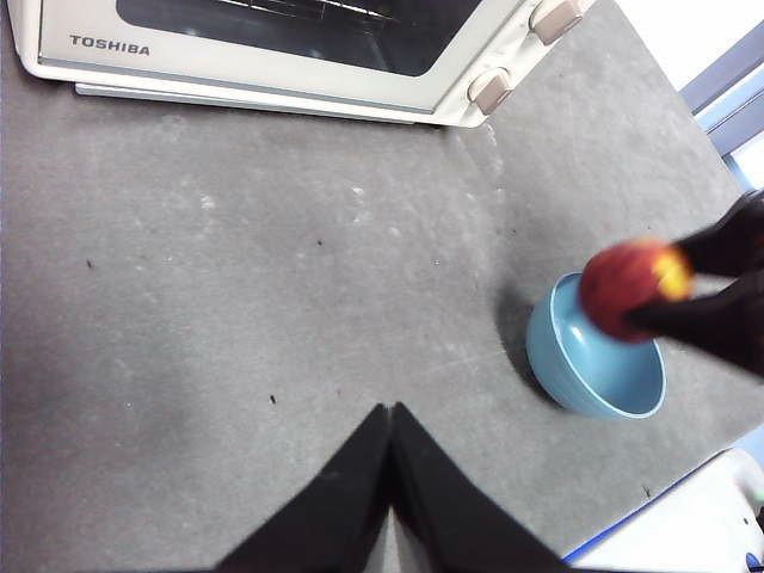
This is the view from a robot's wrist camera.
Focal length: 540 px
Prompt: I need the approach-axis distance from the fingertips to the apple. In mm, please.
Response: roughly 212 millimetres

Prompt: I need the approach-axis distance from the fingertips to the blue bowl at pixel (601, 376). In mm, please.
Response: roughly 305 millimetres

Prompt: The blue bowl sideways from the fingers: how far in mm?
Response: 179 millimetres to the right

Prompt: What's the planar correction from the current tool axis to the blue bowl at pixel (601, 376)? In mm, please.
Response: 179 millimetres to the right, 164 millimetres down

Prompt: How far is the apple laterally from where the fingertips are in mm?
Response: 149 millimetres to the right

